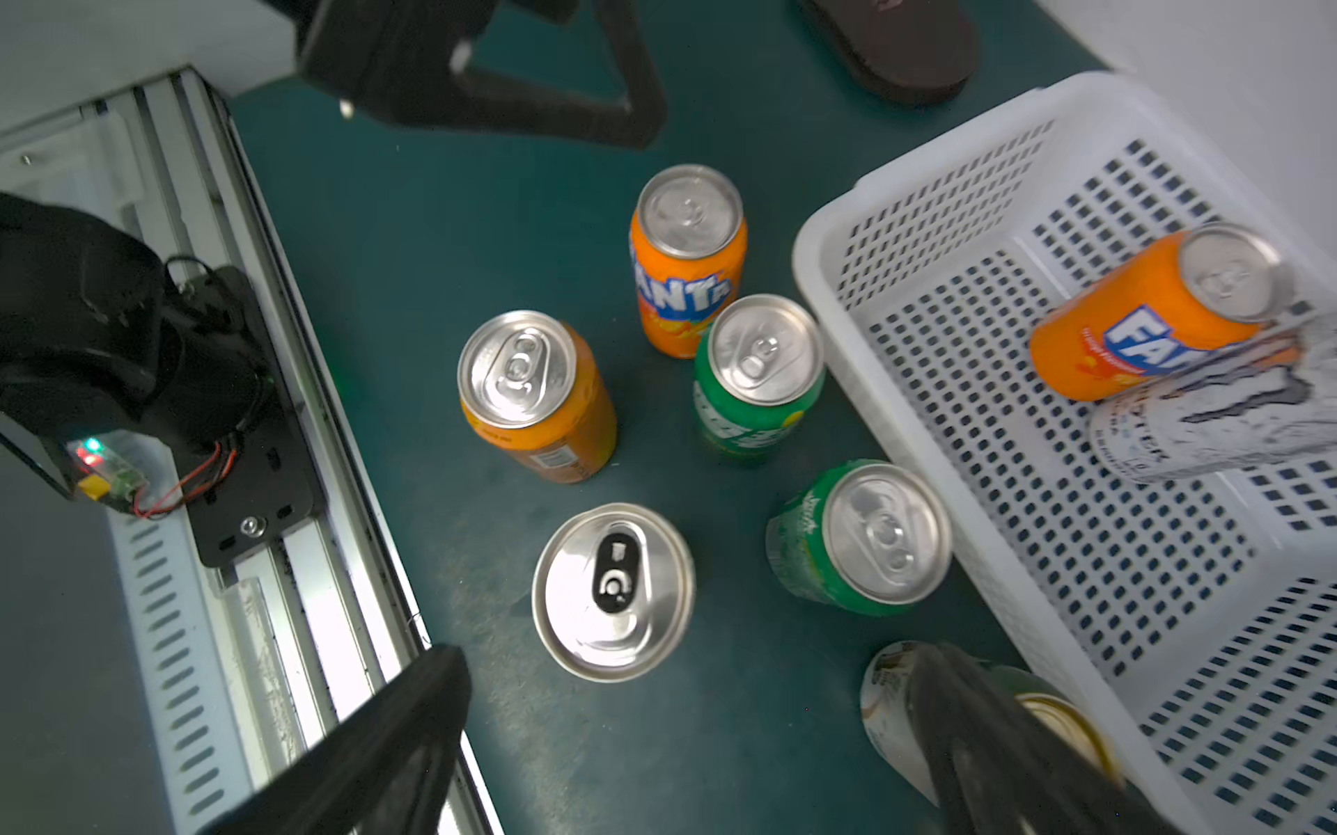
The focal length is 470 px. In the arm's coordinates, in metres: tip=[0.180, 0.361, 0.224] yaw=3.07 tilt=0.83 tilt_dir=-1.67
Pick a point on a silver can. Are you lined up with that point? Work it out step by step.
Silver can: pixel (615, 589)
Spot straight below the gripper: (676, 646)
Error right in the image ~ -0.021 m
Error up in the image ~ 0.017 m
Image right, in the arm's axes = (cos(yaw), sin(yaw)) = (cos(3.07), sin(3.07)) = (-0.997, 0.072)
Image up, in the arm's axes = (-sin(yaw), cos(yaw)) = (-0.072, -0.997)
Move = error right * image right + error up * image up = -0.021 * (-0.997, 0.072) + 0.017 * (-0.072, -0.997) = (0.020, -0.018) m
Goal = tip + move = (0.180, 0.361) + (0.020, -0.018) = (0.200, 0.343) m
Length of the move = sqrt(0.020**2 + (-0.018)**2) = 0.027 m
Lined up (within 0.02 m)? 0.027 >= 0.02, so no
